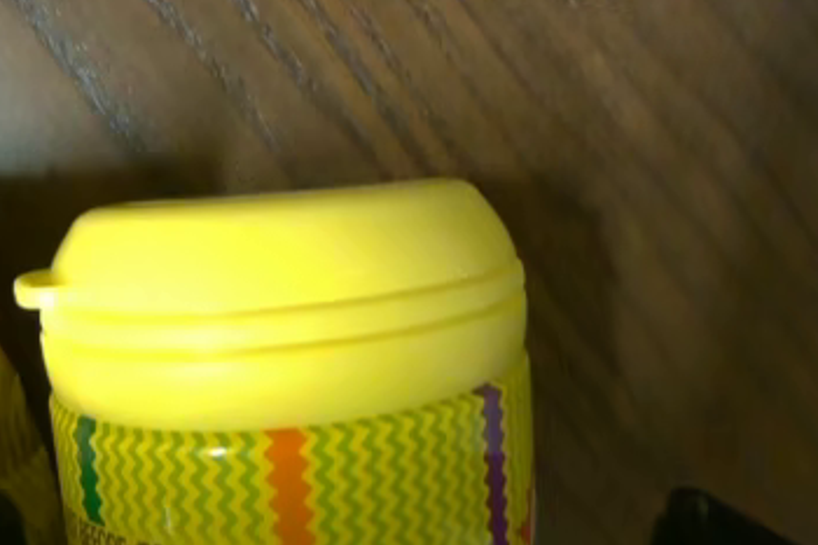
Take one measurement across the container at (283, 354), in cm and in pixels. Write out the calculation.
Actual size ~ 5.0 cm
Opposite edges: (59, 461), (531, 433)
Apparent size = sqrt((531 - 59)**2 + (461 - 433)**2) = 473 px
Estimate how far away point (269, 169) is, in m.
0.121
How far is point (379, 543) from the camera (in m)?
0.072
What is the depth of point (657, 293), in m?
0.128
